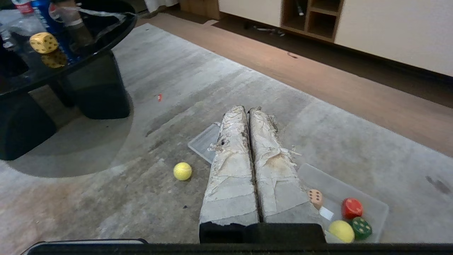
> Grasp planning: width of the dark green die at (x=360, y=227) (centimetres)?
4.9 cm
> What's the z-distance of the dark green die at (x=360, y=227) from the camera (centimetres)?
62.7 cm
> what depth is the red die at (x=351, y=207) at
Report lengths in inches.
26.4 in
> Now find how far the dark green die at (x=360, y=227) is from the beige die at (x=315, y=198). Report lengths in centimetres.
13.7 cm
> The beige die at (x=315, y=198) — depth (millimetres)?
702 mm
